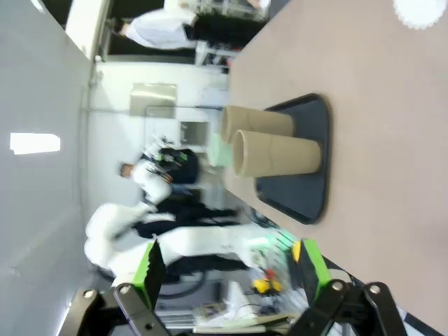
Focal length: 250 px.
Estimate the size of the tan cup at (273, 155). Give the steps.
Physical span: about 16.9 cm
Opposite edges: (232, 153), (320, 158)
Span in pixels = sqrt((320 - 232)^2 + (158 - 153)^2) = 88 px
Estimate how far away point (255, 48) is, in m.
0.79
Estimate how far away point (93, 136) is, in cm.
384.7
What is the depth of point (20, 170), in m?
1.93
